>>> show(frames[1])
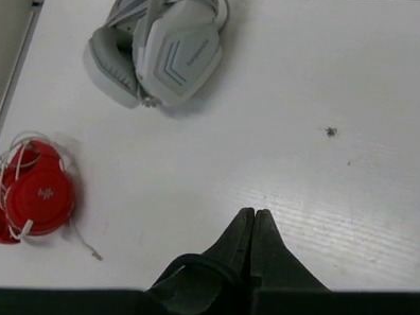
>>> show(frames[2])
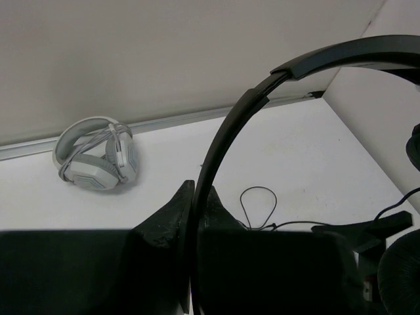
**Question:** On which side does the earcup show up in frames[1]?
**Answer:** left

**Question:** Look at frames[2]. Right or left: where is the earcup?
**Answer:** right

